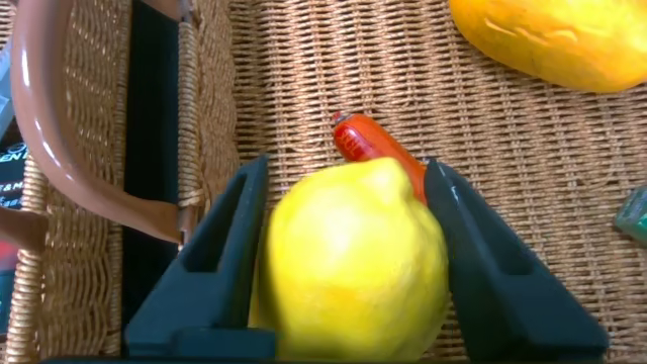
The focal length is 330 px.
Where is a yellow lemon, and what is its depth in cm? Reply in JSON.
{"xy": [348, 264], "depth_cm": 9.2}
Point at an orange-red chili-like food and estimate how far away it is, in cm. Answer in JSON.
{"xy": [374, 147], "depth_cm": 18.4}
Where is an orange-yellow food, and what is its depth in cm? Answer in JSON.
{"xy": [556, 40], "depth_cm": 17.1}
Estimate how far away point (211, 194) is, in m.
0.158
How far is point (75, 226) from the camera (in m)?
0.171
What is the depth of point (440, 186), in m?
0.124
